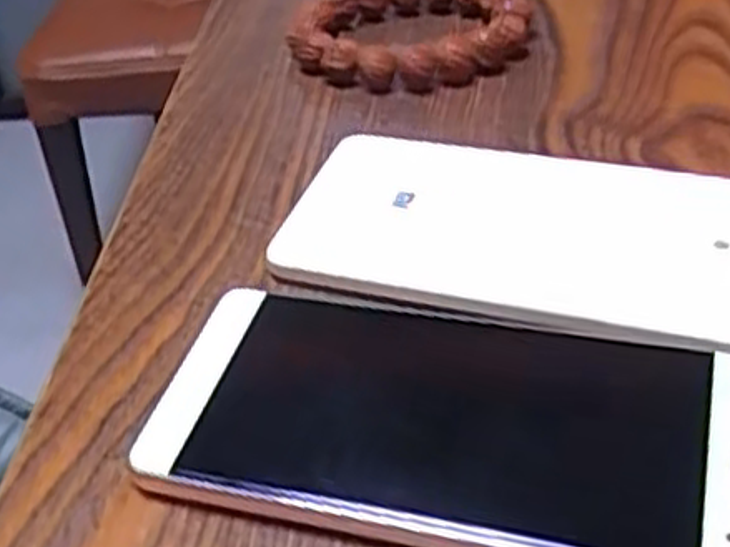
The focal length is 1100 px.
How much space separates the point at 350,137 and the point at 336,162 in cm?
1.5

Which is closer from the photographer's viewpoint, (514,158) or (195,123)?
(514,158)

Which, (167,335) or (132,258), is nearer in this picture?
(167,335)

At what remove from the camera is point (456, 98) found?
16.36 inches

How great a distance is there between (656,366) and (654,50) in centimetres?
17.7

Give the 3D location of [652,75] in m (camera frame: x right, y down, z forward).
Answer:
(0.105, -0.072, 0.409)

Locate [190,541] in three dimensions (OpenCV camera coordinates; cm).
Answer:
(-4.0, 6.2, 25.4)

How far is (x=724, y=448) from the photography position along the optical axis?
24.9 centimetres

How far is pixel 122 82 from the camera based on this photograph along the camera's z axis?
1.191 meters

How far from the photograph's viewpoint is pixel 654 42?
423mm

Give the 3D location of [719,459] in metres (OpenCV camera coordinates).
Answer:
(0.076, 0.040, 0.246)

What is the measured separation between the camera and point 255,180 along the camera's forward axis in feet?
1.219

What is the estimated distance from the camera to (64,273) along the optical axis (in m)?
2.063

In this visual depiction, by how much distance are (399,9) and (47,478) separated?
0.264 m

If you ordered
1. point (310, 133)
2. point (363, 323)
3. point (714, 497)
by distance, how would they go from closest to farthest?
point (714, 497) → point (363, 323) → point (310, 133)

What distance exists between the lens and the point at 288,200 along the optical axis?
1.169 ft

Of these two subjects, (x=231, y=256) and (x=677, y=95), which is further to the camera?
(x=677, y=95)

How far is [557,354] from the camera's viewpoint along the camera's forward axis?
0.949ft

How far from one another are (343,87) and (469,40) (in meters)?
0.050

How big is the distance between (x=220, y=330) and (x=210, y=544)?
0.270 feet

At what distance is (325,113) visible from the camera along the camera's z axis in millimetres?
400

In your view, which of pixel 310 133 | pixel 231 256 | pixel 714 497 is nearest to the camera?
pixel 714 497

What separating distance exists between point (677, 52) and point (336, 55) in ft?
0.423
